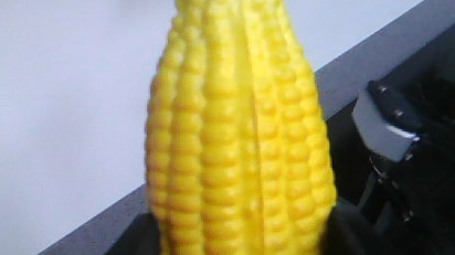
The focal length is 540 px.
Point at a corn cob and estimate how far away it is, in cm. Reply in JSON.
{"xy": [241, 177], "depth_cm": 10.5}
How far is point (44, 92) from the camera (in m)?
0.516
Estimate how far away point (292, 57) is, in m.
0.109
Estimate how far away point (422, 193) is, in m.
0.386
